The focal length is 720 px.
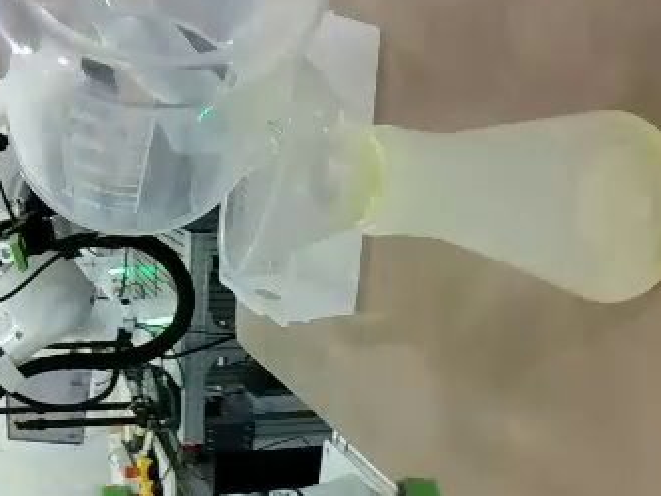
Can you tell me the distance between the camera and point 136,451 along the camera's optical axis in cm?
221.4

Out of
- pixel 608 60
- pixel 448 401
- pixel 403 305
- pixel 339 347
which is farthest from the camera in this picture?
pixel 339 347

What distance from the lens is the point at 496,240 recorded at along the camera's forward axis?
1.063ft

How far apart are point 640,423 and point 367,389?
317 millimetres

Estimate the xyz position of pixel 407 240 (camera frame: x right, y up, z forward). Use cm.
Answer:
(6.3, 0.7, 59.6)

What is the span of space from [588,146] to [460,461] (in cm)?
27.8

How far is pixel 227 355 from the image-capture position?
6.578 feet

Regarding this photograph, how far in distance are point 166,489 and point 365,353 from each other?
1440 millimetres

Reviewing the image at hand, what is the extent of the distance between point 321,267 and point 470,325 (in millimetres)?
177

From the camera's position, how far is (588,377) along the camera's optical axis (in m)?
0.407

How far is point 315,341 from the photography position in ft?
2.474

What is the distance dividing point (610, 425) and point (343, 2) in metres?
0.487

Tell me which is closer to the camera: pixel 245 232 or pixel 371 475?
pixel 245 232

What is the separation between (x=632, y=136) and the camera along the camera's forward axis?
1.126ft

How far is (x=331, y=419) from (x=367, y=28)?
0.380m

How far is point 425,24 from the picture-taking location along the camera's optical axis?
57.2 centimetres

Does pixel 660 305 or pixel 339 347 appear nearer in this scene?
pixel 660 305

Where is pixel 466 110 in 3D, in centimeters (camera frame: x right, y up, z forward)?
(10.2, 10.2, 52.4)

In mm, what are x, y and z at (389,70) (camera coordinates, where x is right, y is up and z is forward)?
(53, 156, 623)

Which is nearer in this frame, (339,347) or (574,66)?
(574,66)

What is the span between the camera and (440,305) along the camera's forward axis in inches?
21.68

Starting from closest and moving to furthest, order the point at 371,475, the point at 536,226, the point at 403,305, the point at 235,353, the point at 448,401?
the point at 536,226, the point at 448,401, the point at 403,305, the point at 371,475, the point at 235,353

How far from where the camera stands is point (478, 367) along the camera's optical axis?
503mm
